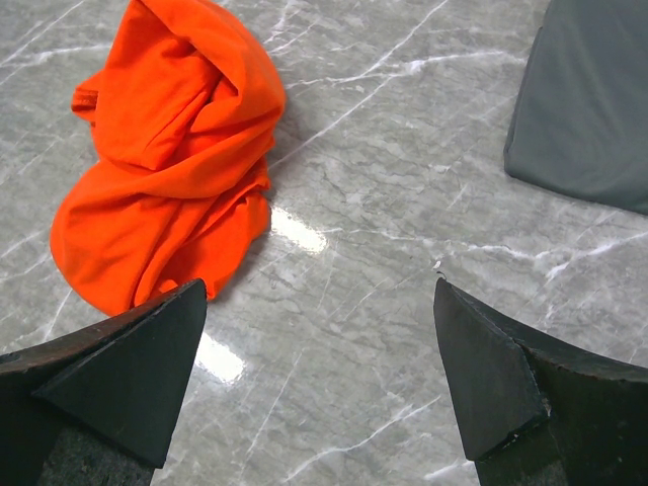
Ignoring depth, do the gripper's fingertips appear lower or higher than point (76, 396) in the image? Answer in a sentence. In the image, the gripper's fingertips appear higher than point (76, 396).
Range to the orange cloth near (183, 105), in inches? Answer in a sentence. The camera depth at the orange cloth is 12.0 inches.
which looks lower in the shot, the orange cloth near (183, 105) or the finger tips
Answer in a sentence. In the shot, the finger tips appear lower than the orange cloth near (183, 105).
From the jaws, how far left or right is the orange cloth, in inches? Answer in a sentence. The side-to-side move that centers the gripper on the orange cloth is 4.4 inches to the left.
